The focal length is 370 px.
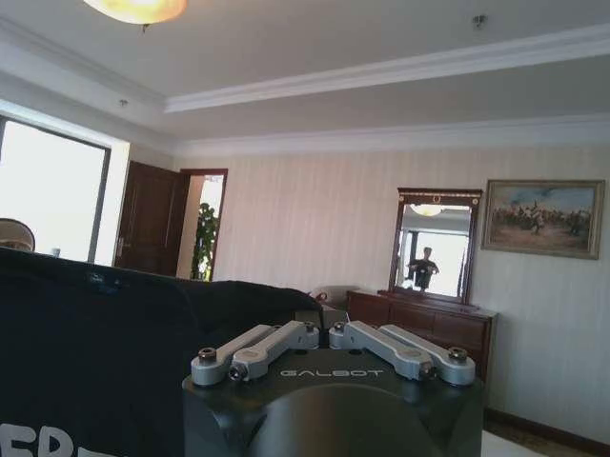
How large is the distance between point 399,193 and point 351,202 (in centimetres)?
53.4

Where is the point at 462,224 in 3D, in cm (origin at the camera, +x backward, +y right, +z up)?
(-318.4, 138.7, 5.5)

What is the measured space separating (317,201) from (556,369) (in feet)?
8.277

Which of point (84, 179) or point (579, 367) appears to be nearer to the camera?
point (579, 367)

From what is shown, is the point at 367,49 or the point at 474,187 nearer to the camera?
the point at 367,49

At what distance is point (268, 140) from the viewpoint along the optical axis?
4.453 m

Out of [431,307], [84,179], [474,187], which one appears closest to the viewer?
[431,307]

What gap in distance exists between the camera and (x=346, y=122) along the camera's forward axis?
3597mm

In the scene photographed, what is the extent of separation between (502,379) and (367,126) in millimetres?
2505

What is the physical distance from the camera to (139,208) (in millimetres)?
4842

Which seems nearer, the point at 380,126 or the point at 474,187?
the point at 474,187

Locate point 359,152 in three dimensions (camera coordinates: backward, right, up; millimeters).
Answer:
(-3804, 604, 793)

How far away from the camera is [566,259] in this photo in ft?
9.193

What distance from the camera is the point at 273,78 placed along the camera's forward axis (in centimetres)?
314.9

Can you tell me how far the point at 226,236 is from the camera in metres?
4.643

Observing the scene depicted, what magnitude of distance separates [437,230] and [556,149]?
1089 millimetres

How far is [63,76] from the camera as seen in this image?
10.969ft

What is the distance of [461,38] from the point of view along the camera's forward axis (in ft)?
7.405

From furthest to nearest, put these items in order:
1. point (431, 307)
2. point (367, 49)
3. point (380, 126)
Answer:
1. point (380, 126)
2. point (431, 307)
3. point (367, 49)

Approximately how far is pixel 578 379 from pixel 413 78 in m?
2.476

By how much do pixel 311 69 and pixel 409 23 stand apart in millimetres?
918

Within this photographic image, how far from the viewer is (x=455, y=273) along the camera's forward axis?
3183mm

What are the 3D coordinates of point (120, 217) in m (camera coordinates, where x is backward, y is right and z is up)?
(-4.648, -2.244, 0.164)
